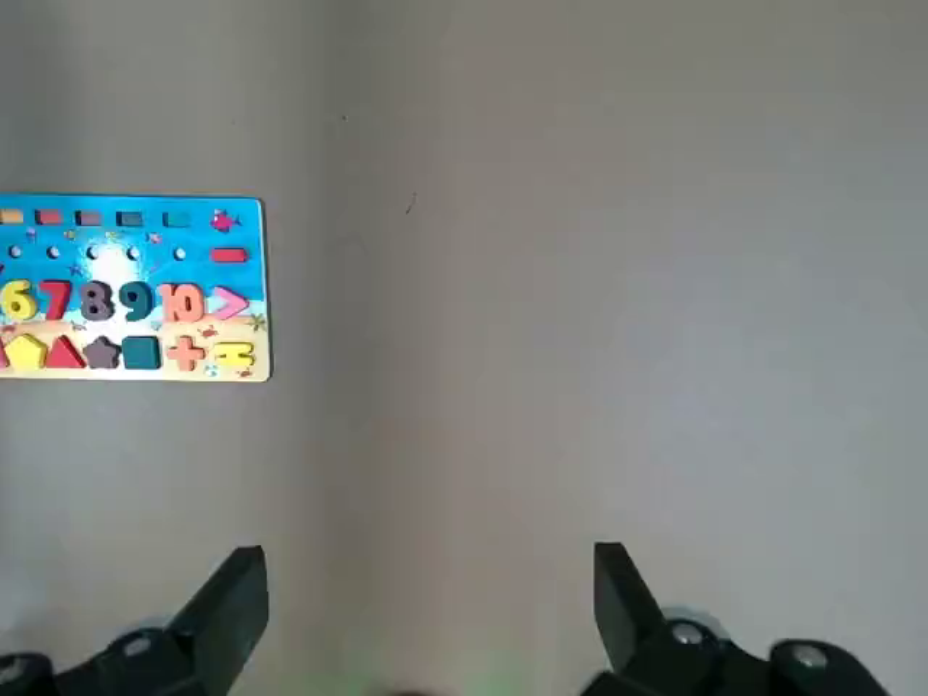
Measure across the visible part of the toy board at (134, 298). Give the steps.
Real size ~ 17.8 cm
Edge pixels: (134, 378), (136, 195)
Apparent size = sqrt((136 - 134)**2 + (378 - 195)**2) = 183 px
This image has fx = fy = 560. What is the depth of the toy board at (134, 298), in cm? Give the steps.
Distance = focal length * real size / apparent size = 560 * 17.8 / 183 = 54.5 cm
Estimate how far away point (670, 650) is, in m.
0.092
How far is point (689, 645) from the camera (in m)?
0.092
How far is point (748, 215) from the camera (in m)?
0.527
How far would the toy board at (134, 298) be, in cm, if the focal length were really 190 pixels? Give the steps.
Distance = focal length * real size / apparent size = 190 * 17.8 / 183 = 18.5 cm
